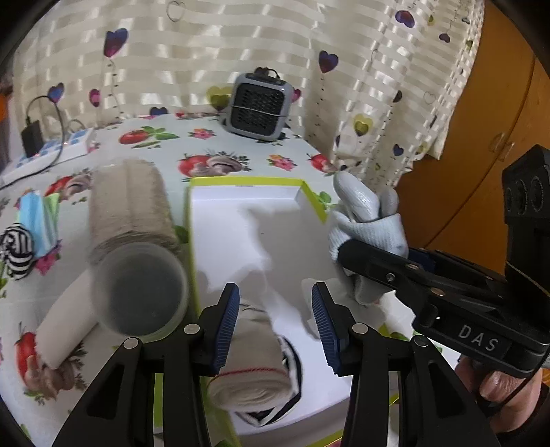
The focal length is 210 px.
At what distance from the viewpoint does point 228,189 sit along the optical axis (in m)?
0.25

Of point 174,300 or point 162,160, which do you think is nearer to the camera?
point 174,300

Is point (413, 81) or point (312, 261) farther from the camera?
point (413, 81)

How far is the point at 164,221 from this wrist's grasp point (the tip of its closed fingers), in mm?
104

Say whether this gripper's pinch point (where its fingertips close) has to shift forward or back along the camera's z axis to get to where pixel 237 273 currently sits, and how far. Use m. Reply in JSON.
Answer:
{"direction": "forward", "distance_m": 0.068}

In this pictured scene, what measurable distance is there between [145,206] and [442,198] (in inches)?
39.05

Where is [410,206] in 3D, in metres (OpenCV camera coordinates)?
(0.624, -0.126, 0.822)

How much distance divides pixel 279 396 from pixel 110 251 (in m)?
0.15

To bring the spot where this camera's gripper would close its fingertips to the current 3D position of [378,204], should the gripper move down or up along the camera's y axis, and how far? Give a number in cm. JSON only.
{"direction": "up", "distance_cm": 5.2}

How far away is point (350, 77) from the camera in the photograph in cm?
38.8

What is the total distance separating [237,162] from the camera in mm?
330

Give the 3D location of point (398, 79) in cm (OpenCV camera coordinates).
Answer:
(38.6, -48.2, 44.3)

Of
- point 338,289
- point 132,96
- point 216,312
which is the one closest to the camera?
point 216,312

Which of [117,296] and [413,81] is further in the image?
[413,81]

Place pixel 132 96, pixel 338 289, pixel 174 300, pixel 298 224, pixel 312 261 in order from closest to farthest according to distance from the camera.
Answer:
pixel 174 300 → pixel 338 289 → pixel 312 261 → pixel 298 224 → pixel 132 96

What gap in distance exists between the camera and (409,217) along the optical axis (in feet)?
2.75

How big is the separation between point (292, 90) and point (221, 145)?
0.17 m

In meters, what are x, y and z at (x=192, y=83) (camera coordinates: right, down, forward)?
(-0.187, -0.341, 0.366)

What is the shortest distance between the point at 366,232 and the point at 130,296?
14.8 cm

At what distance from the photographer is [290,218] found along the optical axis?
0.27 metres

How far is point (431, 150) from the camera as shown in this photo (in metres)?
0.66

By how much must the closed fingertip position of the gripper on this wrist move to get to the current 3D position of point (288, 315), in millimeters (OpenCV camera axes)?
(13, 41, 55)

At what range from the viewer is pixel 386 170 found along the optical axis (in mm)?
780

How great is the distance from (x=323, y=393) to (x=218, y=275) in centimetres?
14.6

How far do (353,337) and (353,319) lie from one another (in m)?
0.01

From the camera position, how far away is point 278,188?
0.28 metres

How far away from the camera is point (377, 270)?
0.10 m
